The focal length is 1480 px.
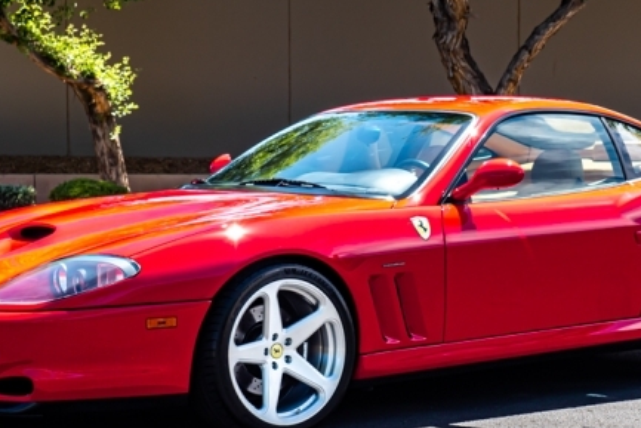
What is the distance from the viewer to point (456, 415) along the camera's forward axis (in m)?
6.38

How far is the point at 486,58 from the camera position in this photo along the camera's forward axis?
61.1 feet

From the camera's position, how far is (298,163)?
270 inches

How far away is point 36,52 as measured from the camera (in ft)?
52.4

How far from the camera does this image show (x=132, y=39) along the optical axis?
19.2m

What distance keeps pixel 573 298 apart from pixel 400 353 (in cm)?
99

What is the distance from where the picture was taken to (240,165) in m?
7.21

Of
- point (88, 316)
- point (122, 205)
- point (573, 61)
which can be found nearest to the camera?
point (88, 316)

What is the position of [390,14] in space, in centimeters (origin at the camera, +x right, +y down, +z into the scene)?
(88, -251, 1865)

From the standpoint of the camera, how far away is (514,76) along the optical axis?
1623cm

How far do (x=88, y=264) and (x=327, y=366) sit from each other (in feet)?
3.48

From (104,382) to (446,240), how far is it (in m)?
1.60

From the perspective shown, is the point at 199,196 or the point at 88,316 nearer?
the point at 88,316

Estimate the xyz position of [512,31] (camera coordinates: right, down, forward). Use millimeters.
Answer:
(2403, -2273, 18493)

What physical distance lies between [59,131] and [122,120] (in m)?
0.83

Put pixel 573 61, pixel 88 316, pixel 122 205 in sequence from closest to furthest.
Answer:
pixel 88 316
pixel 122 205
pixel 573 61

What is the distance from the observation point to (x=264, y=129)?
18.9 meters

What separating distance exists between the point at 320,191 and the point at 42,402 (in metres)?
1.64

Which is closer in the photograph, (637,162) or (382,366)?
(382,366)

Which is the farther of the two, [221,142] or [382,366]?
[221,142]

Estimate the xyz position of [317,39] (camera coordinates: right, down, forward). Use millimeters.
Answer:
(-37, -2212, 18783)

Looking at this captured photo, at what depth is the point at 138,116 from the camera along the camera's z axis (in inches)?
753

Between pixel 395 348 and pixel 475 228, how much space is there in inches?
25.4
